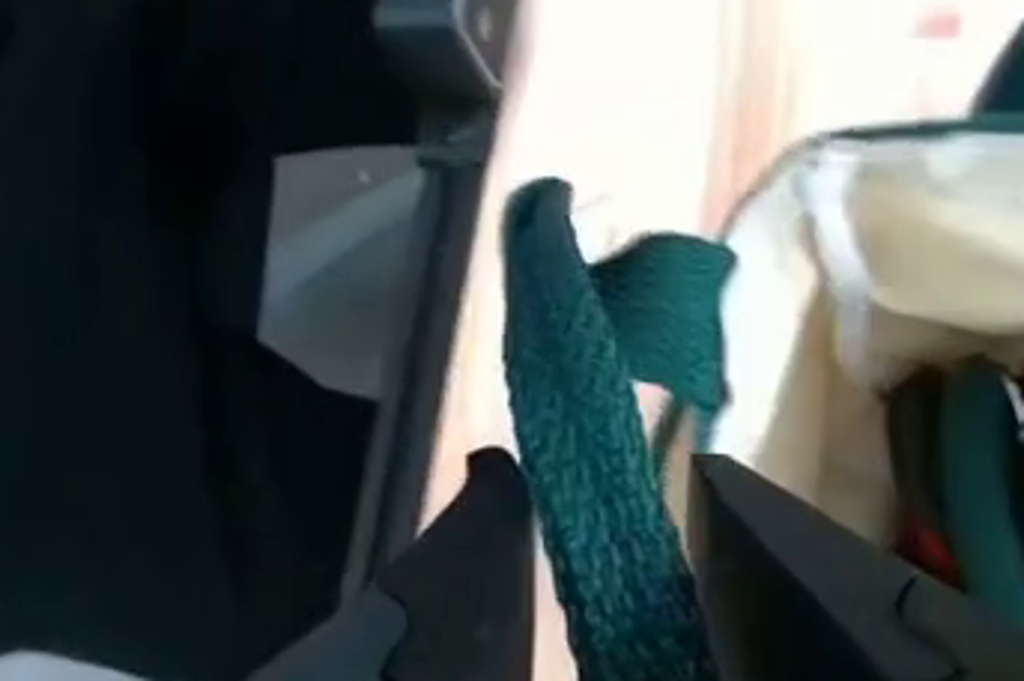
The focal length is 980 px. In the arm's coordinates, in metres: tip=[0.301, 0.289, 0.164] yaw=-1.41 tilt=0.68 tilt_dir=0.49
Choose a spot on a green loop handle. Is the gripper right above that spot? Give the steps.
Green loop handle: pixel (589, 455)
Where the gripper would land: (629, 505)
Gap right in the image: about -0.001 m
Gap up in the image: about 0.003 m
Image right, in the arm's axes = (cos(yaw), sin(yaw)) = (cos(-1.41), sin(-1.41)) = (0.160, -0.987)
Image up, in the arm's axes = (-sin(yaw), cos(yaw)) = (0.987, 0.160)
Move = gap right * image right + gap up * image up = -0.001 * (0.160, -0.987) + 0.003 * (0.987, 0.160) = (0.003, 0.001) m
Target = tip + move = (0.301, 0.289) + (0.003, 0.001) = (0.304, 0.290) m
Distance to move = sqrt(0.003^2 + 0.001^2) = 0.003 m
Lined up (within 0.02 m)? 0.003 < 0.02, so yes
